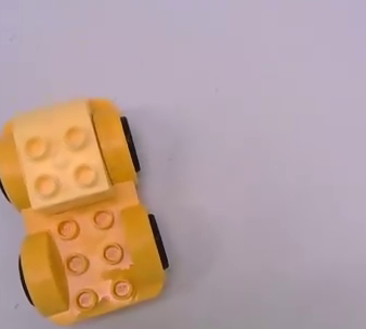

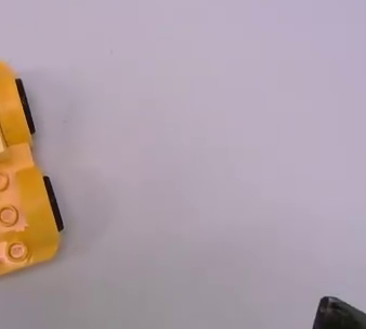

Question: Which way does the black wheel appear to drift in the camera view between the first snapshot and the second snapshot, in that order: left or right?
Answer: left

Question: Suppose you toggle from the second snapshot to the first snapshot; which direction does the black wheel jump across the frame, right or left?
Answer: right

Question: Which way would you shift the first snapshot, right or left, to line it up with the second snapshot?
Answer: left

